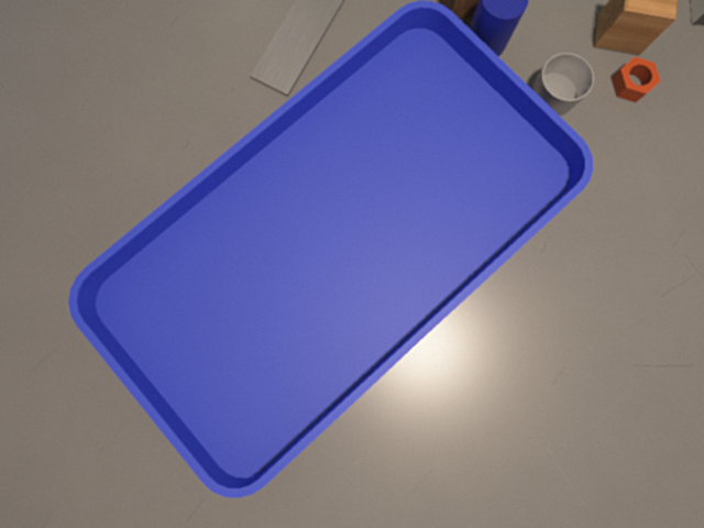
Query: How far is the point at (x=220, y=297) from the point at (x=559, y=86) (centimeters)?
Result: approximately 29 centimetres
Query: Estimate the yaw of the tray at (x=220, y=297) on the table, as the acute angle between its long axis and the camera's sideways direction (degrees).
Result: approximately 42°
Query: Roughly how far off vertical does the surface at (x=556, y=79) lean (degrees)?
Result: approximately 88°
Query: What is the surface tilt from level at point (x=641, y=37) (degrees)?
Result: approximately 90°
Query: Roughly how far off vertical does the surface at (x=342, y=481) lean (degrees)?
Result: approximately 90°
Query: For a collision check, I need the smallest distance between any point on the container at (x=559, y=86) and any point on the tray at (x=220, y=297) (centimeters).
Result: approximately 1 centimetre
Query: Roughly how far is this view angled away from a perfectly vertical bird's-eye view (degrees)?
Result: approximately 9°
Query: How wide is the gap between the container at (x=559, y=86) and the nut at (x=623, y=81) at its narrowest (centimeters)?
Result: approximately 3 centimetres
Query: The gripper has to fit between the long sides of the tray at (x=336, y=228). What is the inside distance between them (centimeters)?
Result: approximately 17 centimetres
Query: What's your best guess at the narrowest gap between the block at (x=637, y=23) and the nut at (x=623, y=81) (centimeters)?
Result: approximately 1 centimetre
